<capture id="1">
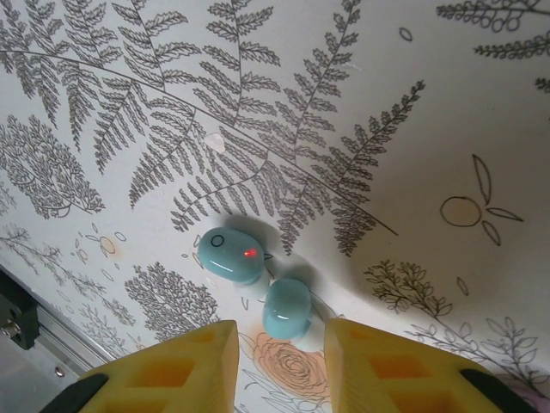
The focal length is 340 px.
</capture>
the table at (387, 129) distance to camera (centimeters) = 7.6
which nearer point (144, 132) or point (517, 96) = point (517, 96)
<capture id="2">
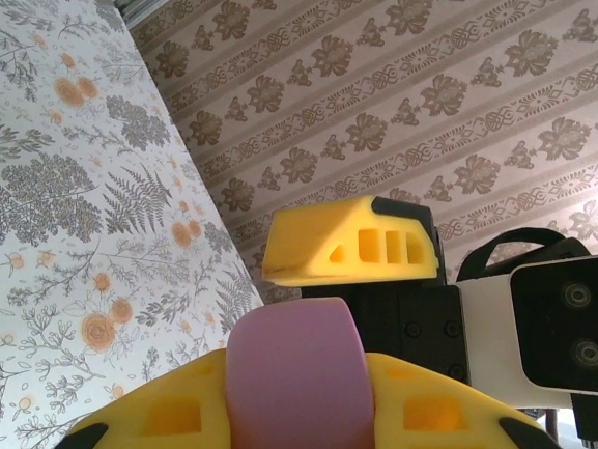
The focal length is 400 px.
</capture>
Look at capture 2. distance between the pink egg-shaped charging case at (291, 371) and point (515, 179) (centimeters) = 69.5
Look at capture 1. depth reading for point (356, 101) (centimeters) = 7.6
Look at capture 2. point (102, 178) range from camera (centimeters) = 50.4
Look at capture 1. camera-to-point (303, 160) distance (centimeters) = 8.9
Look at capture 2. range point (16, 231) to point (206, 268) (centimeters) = 29.0
